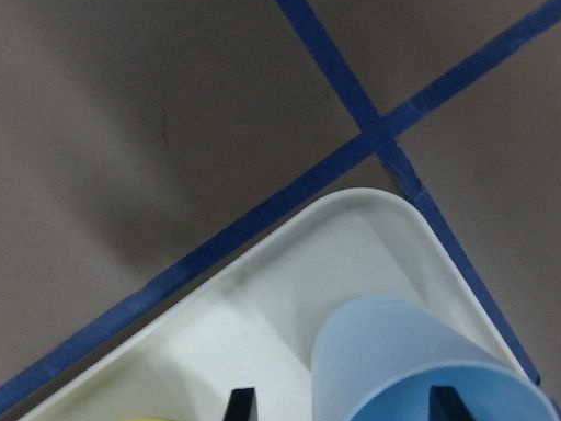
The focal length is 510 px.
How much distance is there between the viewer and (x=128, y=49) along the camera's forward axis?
194 mm

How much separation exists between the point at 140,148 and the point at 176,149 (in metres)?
0.01

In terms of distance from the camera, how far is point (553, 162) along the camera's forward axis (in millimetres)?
219

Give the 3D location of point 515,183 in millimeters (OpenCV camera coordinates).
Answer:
(103, -12, 219)

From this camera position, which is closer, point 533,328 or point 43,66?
point 43,66

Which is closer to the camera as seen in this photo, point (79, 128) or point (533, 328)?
point (79, 128)

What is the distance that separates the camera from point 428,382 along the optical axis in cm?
21.2

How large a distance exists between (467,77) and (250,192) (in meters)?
0.10

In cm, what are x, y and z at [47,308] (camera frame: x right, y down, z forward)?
(-9.4, 4.0, 20.9)

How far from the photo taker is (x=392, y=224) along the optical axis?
0.21m

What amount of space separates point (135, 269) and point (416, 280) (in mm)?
119

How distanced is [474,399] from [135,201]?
0.15 m

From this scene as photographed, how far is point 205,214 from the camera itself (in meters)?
0.21

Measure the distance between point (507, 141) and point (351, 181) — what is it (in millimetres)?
70

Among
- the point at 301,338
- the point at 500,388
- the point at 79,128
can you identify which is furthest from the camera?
the point at 301,338

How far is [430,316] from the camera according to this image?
0.668 ft

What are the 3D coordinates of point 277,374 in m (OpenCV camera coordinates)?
(-0.001, 0.072, 0.221)

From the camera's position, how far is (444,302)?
221 millimetres

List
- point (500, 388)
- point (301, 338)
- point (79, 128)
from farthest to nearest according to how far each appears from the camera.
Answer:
1. point (301, 338)
2. point (79, 128)
3. point (500, 388)

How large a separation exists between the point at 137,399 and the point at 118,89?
0.421 feet

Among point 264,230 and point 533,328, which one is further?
point 533,328

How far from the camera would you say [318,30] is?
199 millimetres

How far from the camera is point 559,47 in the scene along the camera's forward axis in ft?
0.69
